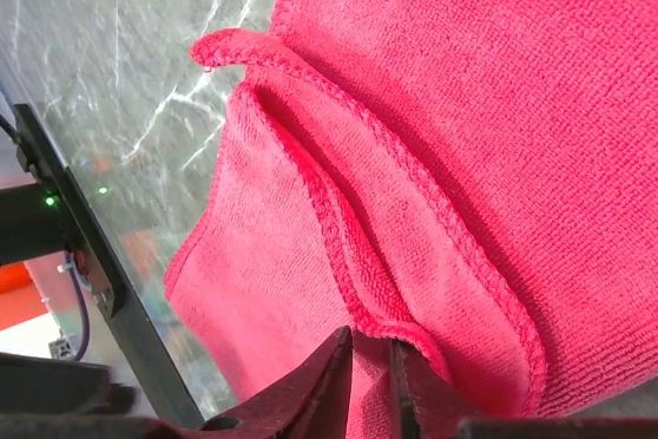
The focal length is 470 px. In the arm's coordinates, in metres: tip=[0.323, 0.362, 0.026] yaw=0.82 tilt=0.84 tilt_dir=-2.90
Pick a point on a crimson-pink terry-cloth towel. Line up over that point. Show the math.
Crimson-pink terry-cloth towel: pixel (504, 185)
Where the gripper would land: (370, 338)
Gap right in the picture ≈ 0.040 m
Gap up in the picture ≈ 0.057 m
Picture right, in the arm's axes = (cos(yaw), sin(yaw)) = (cos(0.82), sin(0.82)) = (0.682, 0.731)
Picture up, in the arm's axes = (-sin(yaw), cos(yaw)) = (-0.731, 0.682)
Move = gap right × picture right + gap up × picture up = 0.040 × (0.682, 0.731) + 0.057 × (-0.731, 0.682) = (-0.014, 0.068) m
Goal = tip + move = (0.323, 0.362) + (-0.014, 0.068) = (0.309, 0.430) m
Length of the move = √((-0.014)² + 0.068²) = 0.069 m
Already lined up (within 0.02 m)? 0.069 ≥ 0.02, so no
